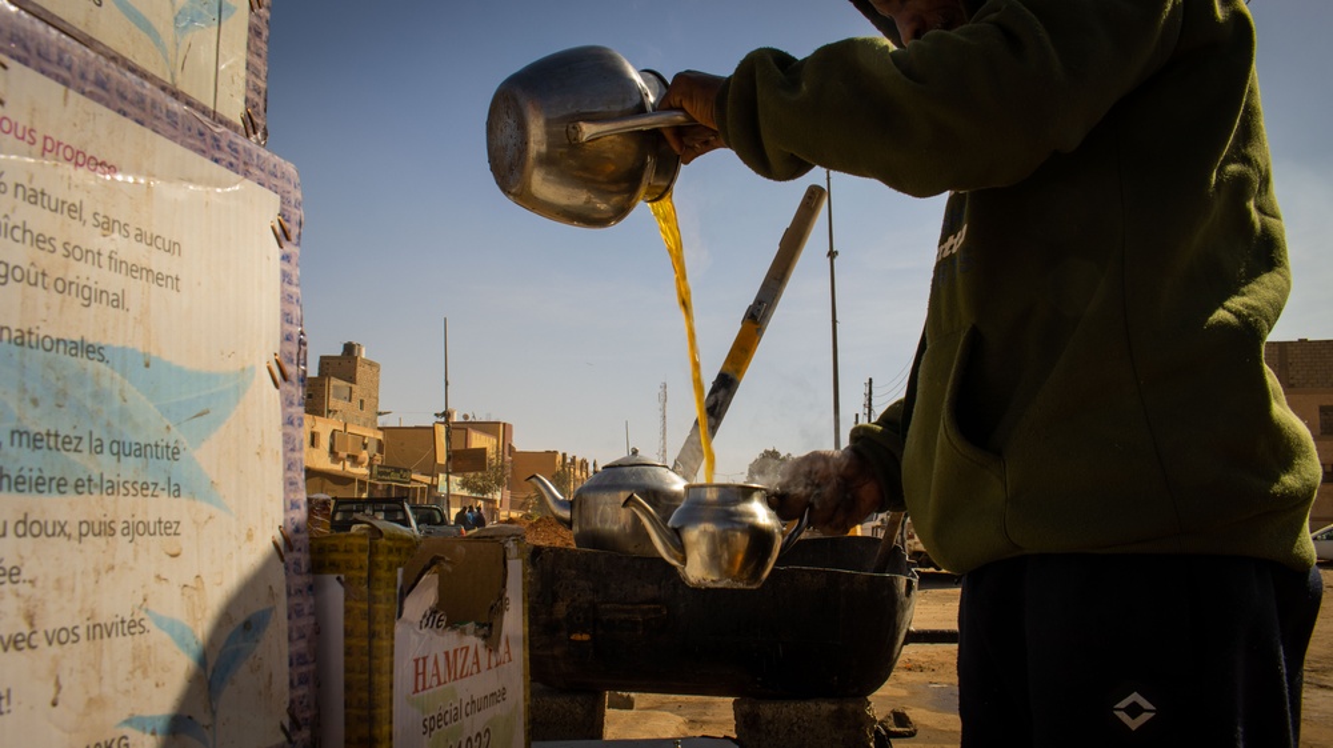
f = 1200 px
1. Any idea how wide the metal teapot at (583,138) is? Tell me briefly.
About 15.8 centimetres.
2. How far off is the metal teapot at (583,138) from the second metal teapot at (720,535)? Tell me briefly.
Somewhere around 36.5 centimetres.
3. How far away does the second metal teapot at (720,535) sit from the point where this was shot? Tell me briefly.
Maybe 93.6 centimetres.
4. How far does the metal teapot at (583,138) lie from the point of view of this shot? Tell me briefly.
Depth: 104.0 centimetres.
